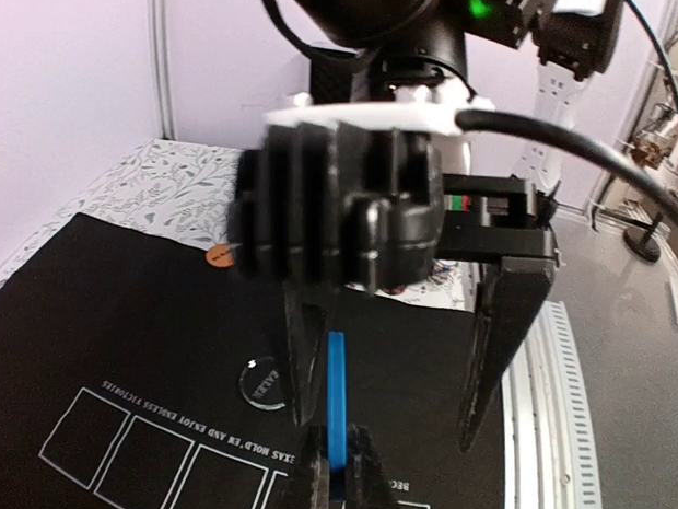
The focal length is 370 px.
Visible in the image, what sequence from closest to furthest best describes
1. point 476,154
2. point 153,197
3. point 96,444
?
point 96,444
point 153,197
point 476,154

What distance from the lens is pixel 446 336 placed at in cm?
44.2

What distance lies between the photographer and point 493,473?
0.311 m

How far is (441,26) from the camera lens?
14.3cm

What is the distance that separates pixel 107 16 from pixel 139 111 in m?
0.235

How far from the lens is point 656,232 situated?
2.344ft

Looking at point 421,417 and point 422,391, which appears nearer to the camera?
point 421,417

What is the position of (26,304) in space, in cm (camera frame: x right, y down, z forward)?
(-43.2, 7.1, 38.7)

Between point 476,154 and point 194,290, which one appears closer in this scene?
point 194,290

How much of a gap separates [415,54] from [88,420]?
420mm

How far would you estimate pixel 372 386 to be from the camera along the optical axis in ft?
1.251

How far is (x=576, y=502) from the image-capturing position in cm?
27.9

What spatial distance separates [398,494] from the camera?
293mm

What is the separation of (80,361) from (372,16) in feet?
1.443

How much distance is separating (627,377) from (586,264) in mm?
249

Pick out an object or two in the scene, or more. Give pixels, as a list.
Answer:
- blue disc (336, 411)

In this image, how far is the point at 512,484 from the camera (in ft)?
0.989

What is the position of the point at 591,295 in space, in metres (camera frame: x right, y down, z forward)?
(0.427, 0.069, 0.530)
